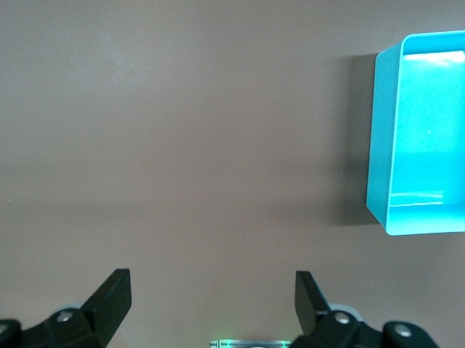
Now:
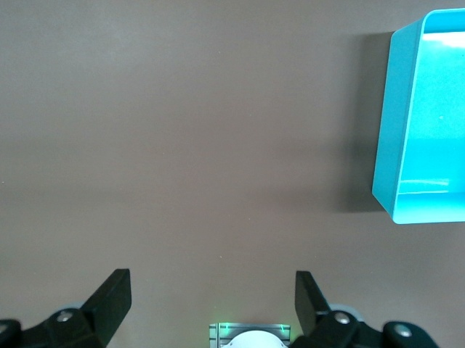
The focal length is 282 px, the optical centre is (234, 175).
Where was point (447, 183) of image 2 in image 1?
[440, 195]
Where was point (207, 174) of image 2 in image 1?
[205, 190]
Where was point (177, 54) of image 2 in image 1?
[176, 78]
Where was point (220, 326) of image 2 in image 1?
[221, 343]
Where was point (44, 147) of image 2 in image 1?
[49, 167]
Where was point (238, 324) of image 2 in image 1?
[239, 341]
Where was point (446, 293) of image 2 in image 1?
[447, 306]
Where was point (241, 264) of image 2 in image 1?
[241, 280]
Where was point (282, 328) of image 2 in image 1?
[283, 345]
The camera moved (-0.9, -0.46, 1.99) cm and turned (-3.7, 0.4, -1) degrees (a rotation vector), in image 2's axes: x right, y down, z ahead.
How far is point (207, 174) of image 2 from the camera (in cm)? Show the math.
In image 1: (205, 190)
Lens distortion: small
Without the rotation = (205, 190) rotated by (3.7, -0.4, 1) degrees = (203, 171)
Shift in x = 203 - 207 = -4 px, too small to triangulate
Depth ≈ 55.3 cm
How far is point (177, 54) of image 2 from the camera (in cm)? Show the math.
In image 1: (176, 78)
Lens distortion: small
Without the rotation = (176, 78) rotated by (3.7, -0.4, 1) degrees = (174, 56)
Shift in x = 174 - 177 = -3 px, too small to triangulate
Depth ≈ 48.4 cm
